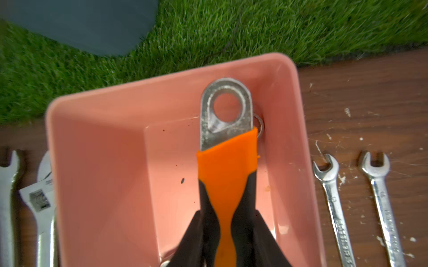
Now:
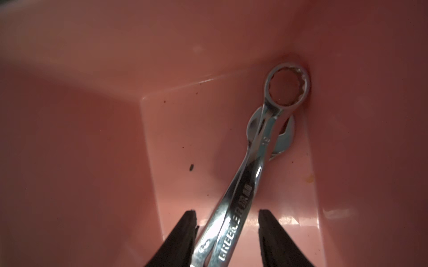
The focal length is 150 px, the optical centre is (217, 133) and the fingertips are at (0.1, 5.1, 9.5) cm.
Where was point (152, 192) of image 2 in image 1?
[149, 201]
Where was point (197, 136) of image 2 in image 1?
[188, 156]
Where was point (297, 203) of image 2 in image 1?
[260, 207]
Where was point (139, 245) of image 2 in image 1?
[141, 251]
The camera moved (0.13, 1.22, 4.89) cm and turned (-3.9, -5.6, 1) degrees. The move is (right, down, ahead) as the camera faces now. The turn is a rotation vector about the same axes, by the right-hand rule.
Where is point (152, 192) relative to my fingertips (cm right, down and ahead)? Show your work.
Same point in image 1: (149, 201)
Lens distortion: small
Without the rotation = (149, 201) rotated by (3.9, 5.6, -1) degrees = (169, 188)
Parallax in x = 169 - 152 = 17 px
Pixels from centre = 169 - 217 = -48 px
Depth = (focal length · move right - pixels from centre · move ahead) / parallax = (150 · 0.13 - (-48) · 4.89) / 17 = (19.5 - (-234.72)) / 17 = 254.22 / 17 = 15.0 cm
Right of the camera ≈ -6.5 cm
Down from the camera ≈ 5.4 cm
From the fingertips = (right, down, depth) - fingertips = (-6.5, 5.4, 15.0) - (0.1, 5.1, 9.5) = (-6.6, 0.3, 5.5) cm
Between the fingers? no
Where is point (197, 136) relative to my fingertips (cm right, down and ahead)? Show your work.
Same point in image 1: (188, 156)
Lens distortion: small, but non-square pixels can throw off triangulation
Estimated depth ≈ 13.7 cm
Right of the camera = (x - centre x) · depth / focal length = (197 - 217) · 13.7 / 150 = -1.8 cm
Down from the camera = (y - centre y) · depth / focal length = (136 - 133) · 13.7 / 150 = 0.3 cm
From the fingertips = (right, down, depth) - fingertips = (-1.8, 0.3, 13.7) - (0.1, 5.1, 9.5) = (-1.9, -4.8, 4.2) cm
Between the fingers? no
